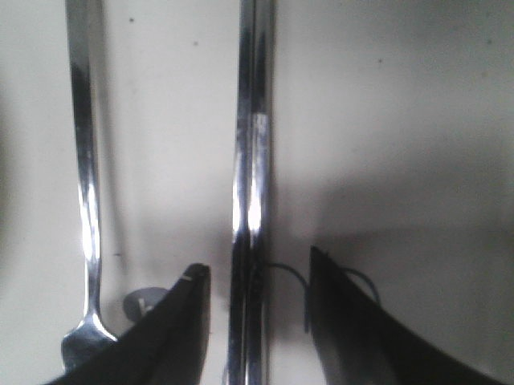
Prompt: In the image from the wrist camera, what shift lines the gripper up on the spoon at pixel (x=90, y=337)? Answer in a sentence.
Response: Lining the jaws up with the spoon at pixel (x=90, y=337) requires a translation of 5.7 centimeters to the left and 2.2 centimeters down.

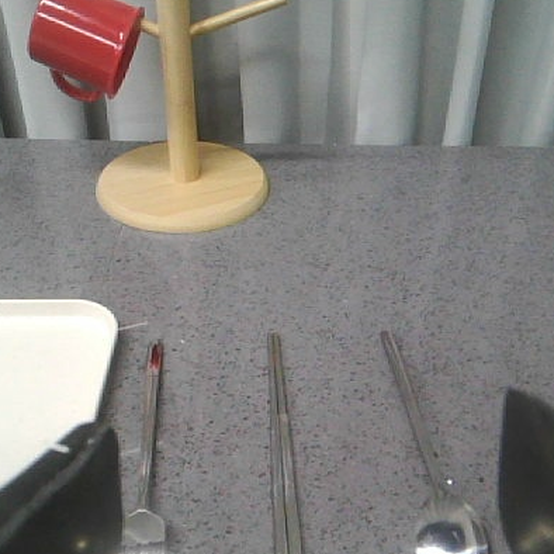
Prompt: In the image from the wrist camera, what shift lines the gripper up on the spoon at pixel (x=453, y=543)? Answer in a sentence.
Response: Lining the jaws up with the spoon at pixel (x=453, y=543) requires a translation of 7.1 centimeters to the right and 17.2 centimeters down.

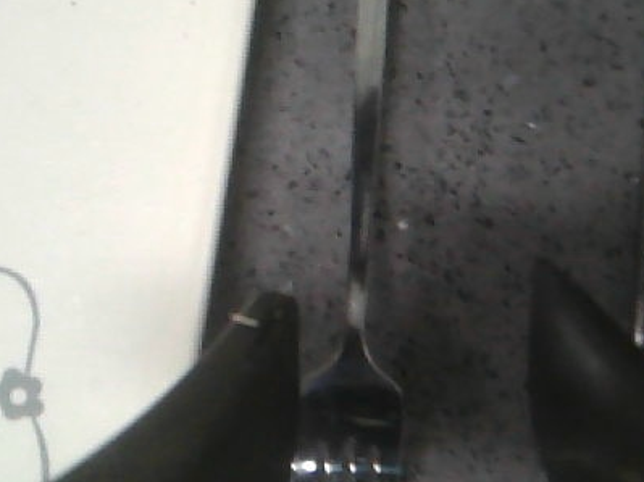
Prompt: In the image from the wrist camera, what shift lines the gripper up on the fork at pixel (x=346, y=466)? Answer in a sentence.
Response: Lining the jaws up with the fork at pixel (x=346, y=466) requires a translation of 1.6 centimeters to the left and 6.2 centimeters down.

